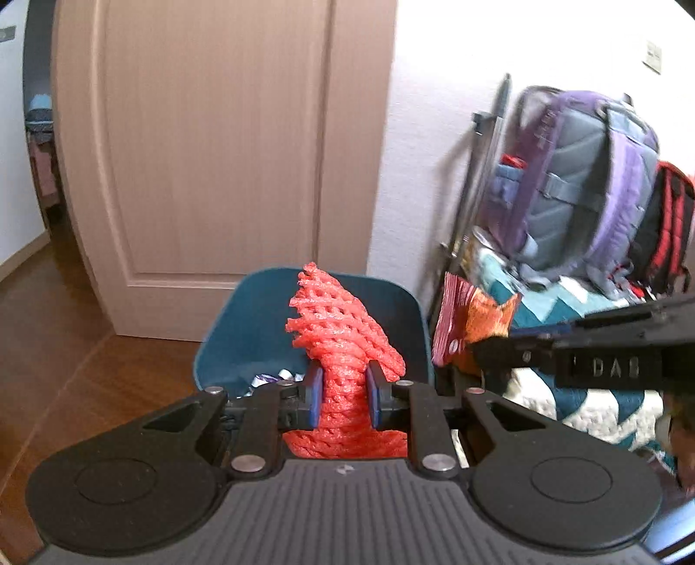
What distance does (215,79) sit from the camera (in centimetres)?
50.7

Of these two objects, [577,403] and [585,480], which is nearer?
[585,480]

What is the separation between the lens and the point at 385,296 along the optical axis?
0.427 meters

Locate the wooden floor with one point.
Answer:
(57, 348)

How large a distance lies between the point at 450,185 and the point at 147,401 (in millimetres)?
954

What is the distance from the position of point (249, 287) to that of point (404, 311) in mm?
201

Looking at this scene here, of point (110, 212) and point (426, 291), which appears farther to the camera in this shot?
point (426, 291)

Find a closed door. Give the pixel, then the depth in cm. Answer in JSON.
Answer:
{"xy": [209, 144], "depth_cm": 58.8}

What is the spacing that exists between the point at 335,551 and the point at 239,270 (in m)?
0.795

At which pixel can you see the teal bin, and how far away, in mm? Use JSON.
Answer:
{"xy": [226, 348], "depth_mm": 370}

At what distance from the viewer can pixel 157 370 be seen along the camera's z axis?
795 millimetres

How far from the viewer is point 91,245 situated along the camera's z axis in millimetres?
673

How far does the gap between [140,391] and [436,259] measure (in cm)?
89.3

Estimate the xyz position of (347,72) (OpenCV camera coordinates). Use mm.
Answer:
(6, -415, 525)

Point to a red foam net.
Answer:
[343, 330]

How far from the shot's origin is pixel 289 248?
758 mm

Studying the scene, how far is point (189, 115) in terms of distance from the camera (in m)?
0.544

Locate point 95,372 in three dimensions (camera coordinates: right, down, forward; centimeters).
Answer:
(-74.9, 25.1, 74.9)

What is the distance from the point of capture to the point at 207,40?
1.488 ft

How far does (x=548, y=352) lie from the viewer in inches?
5.03

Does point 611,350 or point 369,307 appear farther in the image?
point 369,307
